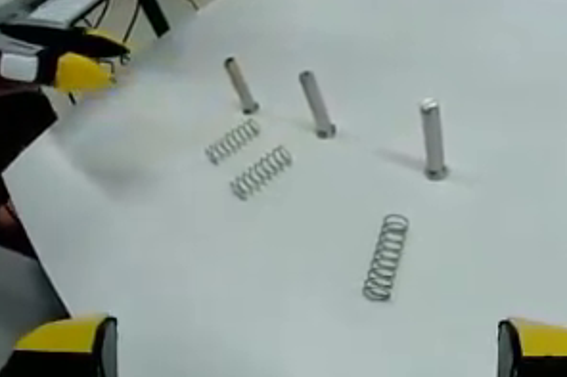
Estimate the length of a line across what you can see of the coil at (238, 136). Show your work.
True size ≈ 5.7 cm
Edge pixels: (209, 159), (258, 122)
Size in pixels = √((258 − 209)² + (159 − 122)²) = 61 px
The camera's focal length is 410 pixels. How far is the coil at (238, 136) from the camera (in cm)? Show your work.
Distance from the camera = focal length × true size ÷ size in pixels = 410 × 5.7 ÷ 61 = 38.3 cm
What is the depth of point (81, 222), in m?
0.352
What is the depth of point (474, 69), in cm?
34.0
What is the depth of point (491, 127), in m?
0.282
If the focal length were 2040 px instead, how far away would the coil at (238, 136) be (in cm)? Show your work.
Distance from the camera = focal length × true size ÷ size in pixels = 2040 × 5.7 ÷ 61 = 190.6 cm
